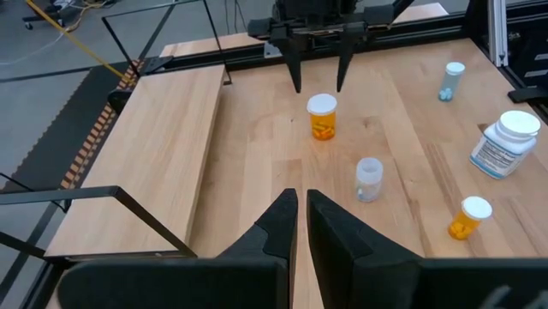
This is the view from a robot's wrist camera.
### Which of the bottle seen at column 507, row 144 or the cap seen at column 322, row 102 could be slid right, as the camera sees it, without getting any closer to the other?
The bottle

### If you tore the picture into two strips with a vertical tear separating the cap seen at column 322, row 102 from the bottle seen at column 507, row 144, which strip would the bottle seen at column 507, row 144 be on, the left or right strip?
Right

